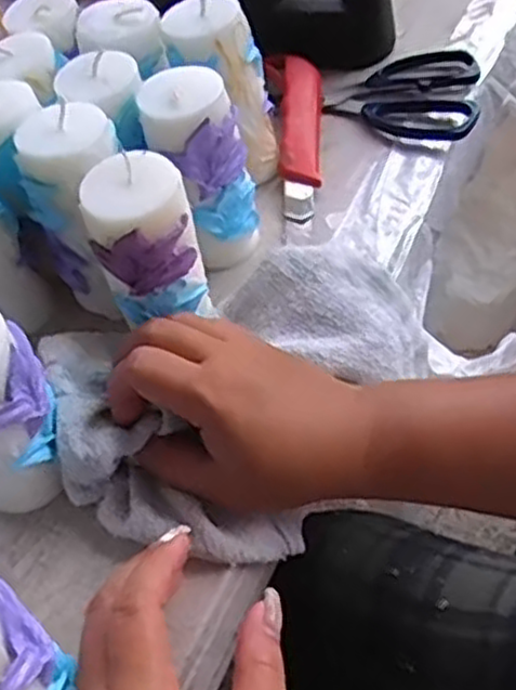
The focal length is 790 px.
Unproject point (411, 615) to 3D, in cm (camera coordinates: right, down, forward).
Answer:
(9.3, 16.4, 47.9)

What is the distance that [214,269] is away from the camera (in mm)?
465

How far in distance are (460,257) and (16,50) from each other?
0.425 metres

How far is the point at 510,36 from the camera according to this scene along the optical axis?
1.865 ft

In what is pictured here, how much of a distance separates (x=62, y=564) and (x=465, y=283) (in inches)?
19.82

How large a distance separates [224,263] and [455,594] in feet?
0.802

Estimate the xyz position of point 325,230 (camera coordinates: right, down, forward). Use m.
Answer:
(0.041, -0.069, 0.475)

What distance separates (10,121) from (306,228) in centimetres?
17.8

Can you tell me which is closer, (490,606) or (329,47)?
(490,606)

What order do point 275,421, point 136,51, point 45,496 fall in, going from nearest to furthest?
point 275,421, point 45,496, point 136,51

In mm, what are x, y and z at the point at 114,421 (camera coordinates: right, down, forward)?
(-68, 36, 373)

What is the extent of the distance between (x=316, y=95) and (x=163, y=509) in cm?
30.7

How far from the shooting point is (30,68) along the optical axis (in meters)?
0.450

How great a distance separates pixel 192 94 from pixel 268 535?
0.718 ft

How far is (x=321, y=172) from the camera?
501 mm

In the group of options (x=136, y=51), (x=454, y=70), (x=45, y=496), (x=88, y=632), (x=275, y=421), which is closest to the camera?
(x=88, y=632)

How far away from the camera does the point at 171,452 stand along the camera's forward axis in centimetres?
37.0

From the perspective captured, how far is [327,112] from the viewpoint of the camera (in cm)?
53.6

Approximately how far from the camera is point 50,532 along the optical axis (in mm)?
385

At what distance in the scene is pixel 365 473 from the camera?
346mm

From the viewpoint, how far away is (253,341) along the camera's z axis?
1.242ft

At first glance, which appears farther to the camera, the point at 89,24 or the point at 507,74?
the point at 507,74

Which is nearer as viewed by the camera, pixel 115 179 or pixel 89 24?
pixel 115 179
